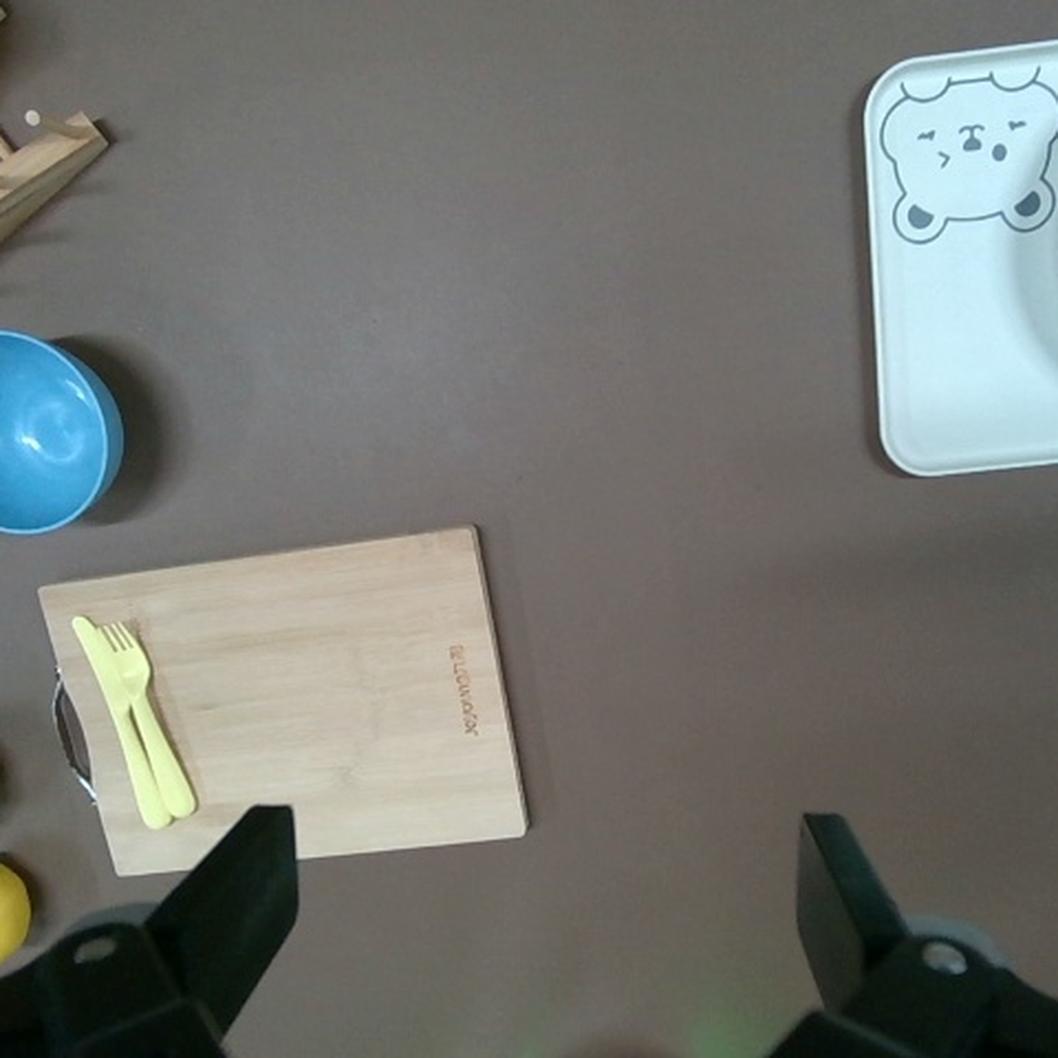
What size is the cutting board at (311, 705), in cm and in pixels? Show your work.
Actual span ≈ 32.4 cm
Edge pixels: (85, 737), (500, 680)
Apparent span = √((500 - 85)² + (737 - 680)²) = 419 px
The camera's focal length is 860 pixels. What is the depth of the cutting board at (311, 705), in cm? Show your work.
Distance = focal length · actual span / apparent span = 860 · 32.4 / 419 = 66.5 cm
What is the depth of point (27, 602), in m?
0.64
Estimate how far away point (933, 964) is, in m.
0.10
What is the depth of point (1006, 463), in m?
0.58
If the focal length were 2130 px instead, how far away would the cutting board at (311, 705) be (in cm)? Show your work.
Distance = focal length · actual span / apparent span = 2130 · 32.4 / 419 = 164.7 cm
